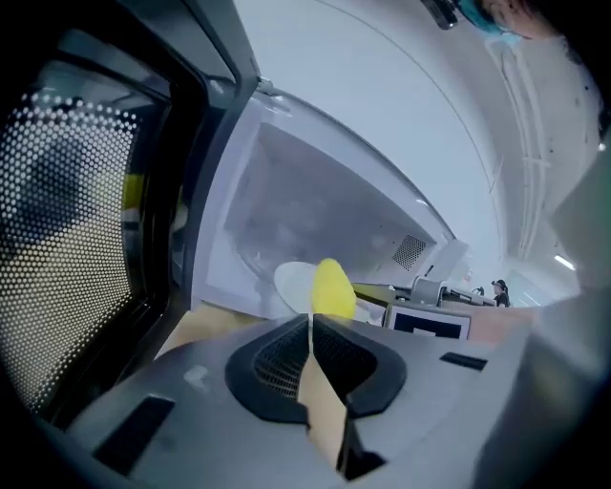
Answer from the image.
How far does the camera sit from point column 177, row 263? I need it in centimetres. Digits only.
8.9
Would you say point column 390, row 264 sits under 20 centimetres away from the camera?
no
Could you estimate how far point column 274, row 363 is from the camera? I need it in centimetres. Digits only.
6.6
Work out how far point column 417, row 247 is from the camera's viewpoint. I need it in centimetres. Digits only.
20.5
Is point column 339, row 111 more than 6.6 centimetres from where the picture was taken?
yes
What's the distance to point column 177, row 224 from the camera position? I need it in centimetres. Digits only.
7.5
